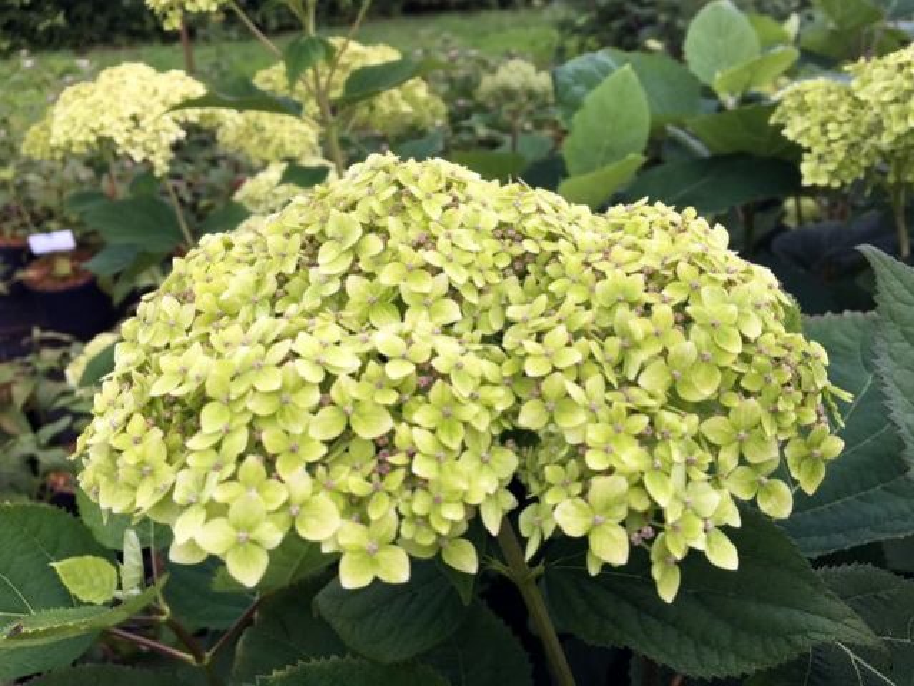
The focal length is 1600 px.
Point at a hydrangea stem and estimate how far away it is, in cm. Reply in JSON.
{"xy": [179, 213], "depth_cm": 89.0}
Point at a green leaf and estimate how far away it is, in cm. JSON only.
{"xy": [707, 608], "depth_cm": 51.0}
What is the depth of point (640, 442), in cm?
48.2
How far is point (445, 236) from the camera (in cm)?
50.7
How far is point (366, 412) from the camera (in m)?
0.476
